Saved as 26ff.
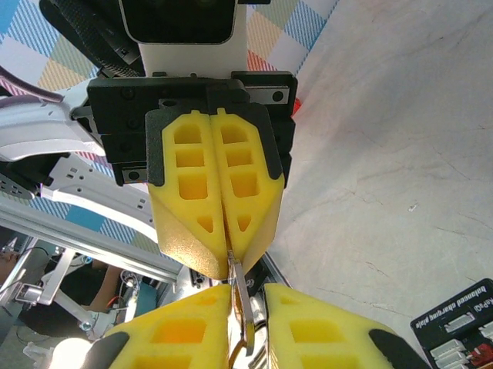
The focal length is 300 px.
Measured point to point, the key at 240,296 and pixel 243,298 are 0.3 cm apart.
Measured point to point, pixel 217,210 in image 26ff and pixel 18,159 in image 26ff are 36.4 cm apart.
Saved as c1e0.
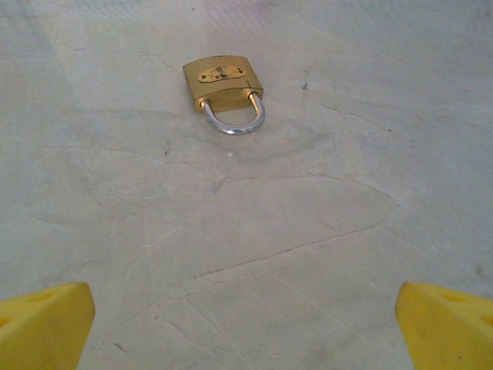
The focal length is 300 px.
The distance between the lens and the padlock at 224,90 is 19.7 cm.
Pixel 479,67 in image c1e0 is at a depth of 25.5 cm.
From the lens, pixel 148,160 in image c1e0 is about 18.1 cm away.
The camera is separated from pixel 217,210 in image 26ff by 10.3 cm.
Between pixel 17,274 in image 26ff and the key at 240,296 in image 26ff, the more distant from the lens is pixel 17,274 in image 26ff.
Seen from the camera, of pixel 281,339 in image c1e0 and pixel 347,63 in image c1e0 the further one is pixel 347,63 in image c1e0.
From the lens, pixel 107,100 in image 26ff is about 13.4 cm away.
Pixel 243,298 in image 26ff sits 8.7 cm from the camera.
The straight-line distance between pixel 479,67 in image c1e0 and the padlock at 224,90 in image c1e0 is 22.5 cm.
